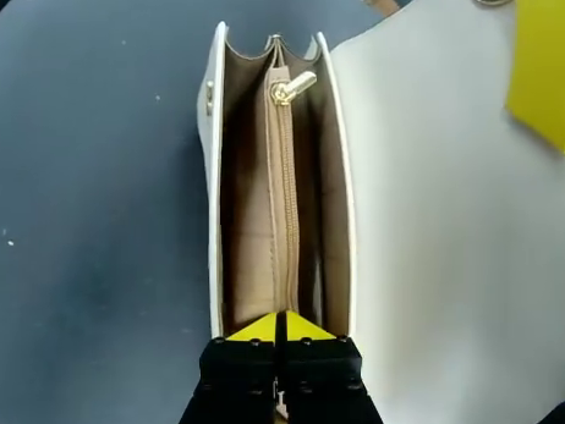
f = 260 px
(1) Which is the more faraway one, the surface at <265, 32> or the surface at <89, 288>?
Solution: The surface at <265, 32>
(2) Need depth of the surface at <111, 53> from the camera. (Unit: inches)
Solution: 6.2 in
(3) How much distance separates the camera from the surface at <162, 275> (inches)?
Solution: 6.7 in
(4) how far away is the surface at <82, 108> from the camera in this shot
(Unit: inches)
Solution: 5.7 in
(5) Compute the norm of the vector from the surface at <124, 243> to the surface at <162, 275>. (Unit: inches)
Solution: 1.4 in
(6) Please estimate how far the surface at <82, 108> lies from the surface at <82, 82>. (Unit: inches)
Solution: 1.0 in
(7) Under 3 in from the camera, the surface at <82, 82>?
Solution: No
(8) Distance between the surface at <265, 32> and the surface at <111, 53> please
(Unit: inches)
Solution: 7.0 in
